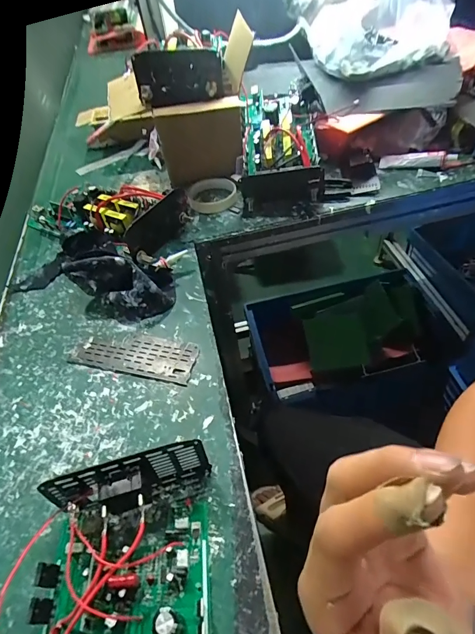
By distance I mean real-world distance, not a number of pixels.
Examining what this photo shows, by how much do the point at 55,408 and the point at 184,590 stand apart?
22.9cm

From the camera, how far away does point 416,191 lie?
1.998 feet

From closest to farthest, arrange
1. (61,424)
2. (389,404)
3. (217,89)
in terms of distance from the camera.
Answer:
(61,424) → (217,89) → (389,404)

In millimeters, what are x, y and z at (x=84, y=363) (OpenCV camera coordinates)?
(-183, 56, 442)

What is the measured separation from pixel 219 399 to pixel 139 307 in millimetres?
165

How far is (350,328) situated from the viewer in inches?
41.67

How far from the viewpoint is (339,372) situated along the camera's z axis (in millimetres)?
1030

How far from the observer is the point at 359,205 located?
59.4cm

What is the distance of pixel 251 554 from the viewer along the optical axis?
12.06 inches

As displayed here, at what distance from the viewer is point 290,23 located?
2.820 ft

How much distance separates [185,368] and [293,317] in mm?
707

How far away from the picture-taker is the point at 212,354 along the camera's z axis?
17.32 inches

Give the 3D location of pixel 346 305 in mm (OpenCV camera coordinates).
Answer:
(320, -33, 1078)

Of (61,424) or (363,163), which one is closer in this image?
(61,424)

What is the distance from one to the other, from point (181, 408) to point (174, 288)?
0.620ft

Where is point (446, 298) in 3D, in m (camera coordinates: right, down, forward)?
(0.649, -0.059, 1.147)

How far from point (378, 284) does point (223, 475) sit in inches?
35.72

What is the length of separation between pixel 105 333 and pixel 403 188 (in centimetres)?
52.2

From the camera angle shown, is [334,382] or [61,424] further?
[334,382]

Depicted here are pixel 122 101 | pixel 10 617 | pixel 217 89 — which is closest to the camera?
pixel 10 617

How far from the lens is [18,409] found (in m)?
0.410

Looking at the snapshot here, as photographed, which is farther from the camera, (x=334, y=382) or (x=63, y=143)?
(x=334, y=382)

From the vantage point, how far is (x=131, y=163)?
773 mm
